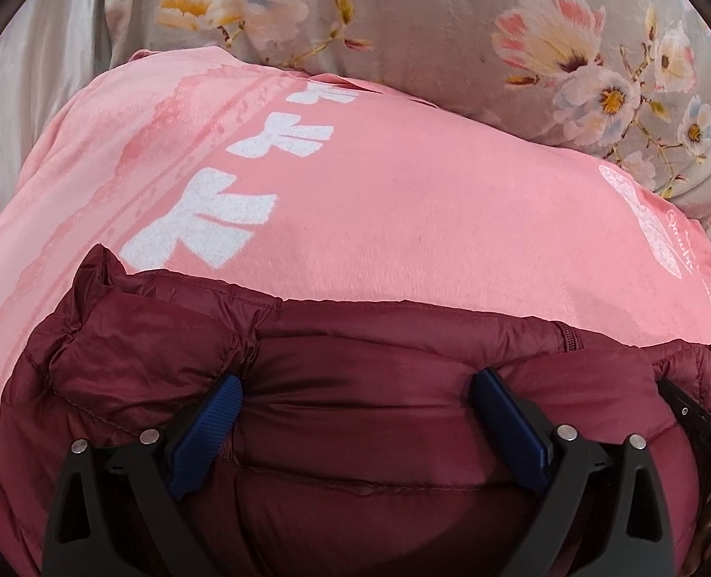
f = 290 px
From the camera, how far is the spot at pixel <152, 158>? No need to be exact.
0.23 m
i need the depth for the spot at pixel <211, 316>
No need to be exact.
0.12 m
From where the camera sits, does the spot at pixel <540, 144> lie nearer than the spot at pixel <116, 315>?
no
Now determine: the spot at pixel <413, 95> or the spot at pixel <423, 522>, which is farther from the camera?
the spot at pixel <413, 95>
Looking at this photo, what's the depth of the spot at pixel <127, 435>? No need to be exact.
0.08 m
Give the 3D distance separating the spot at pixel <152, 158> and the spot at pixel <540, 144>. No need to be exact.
0.62 m
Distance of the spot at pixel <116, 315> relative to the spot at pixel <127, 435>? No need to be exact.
0.05 m
